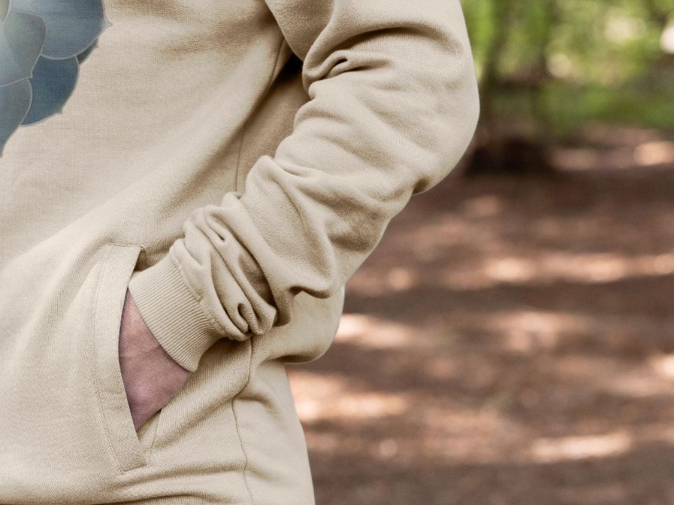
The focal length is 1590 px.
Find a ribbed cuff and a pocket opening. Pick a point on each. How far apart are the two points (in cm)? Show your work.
Ribbed cuff: pixel (174, 312), depth ≈ 122.2 cm
Pocket opening: pixel (109, 363), depth ≈ 121.7 cm
Offset in the image plane ≈ 6.2 cm
Depth offset = 122.2 − 121.7 = 0.5 cm
Distance = √(offset in the image plane² + depth offset²) = √(6.2² + 0.5²) = 6.2 cm
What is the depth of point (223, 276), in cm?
121.4
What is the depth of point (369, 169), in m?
1.226
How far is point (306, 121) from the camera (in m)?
1.239
